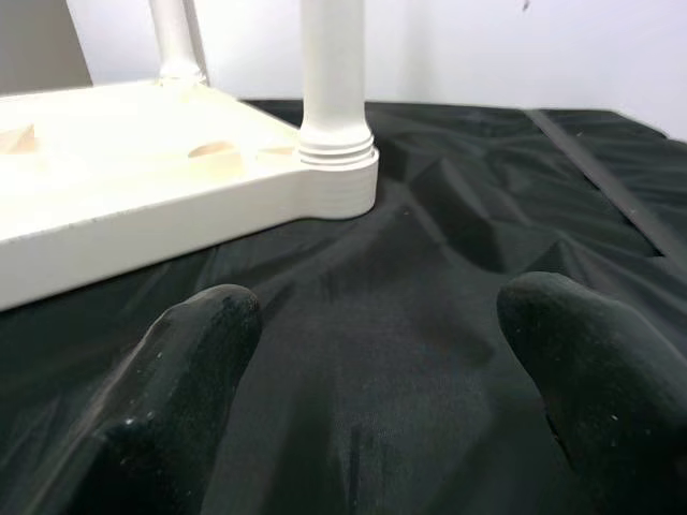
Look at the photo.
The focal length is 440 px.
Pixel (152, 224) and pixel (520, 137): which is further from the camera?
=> Pixel (520, 137)
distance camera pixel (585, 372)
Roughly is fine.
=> Around 7 centimeters
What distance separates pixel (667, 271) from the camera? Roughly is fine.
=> Around 22 centimeters
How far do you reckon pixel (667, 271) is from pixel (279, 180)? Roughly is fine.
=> Around 21 centimeters
